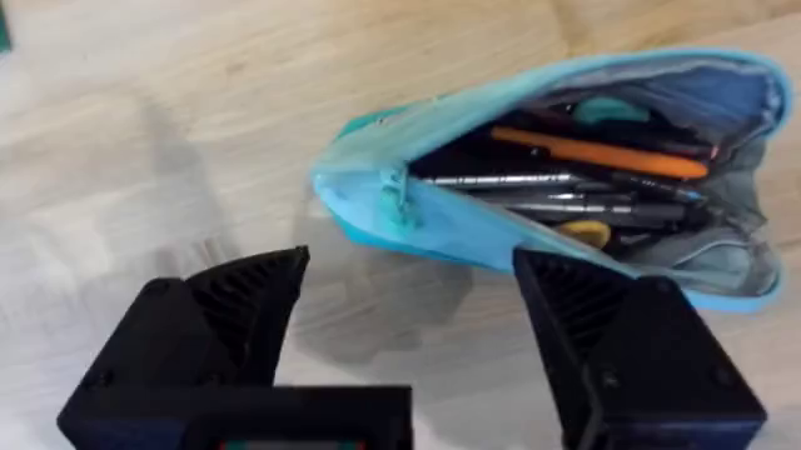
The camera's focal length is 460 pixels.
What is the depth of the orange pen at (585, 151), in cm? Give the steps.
Physical size ≈ 11.3 cm
Edge pixels: (492, 136), (707, 172)
Apparent size = √((707 - 492)² + (172 - 136)²) = 218 px
Depth = focal length · physical size / apparent size = 460 · 11.3 / 218 = 23.8 cm
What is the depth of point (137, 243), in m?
0.30
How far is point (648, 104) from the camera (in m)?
0.24
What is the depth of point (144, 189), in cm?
30.1
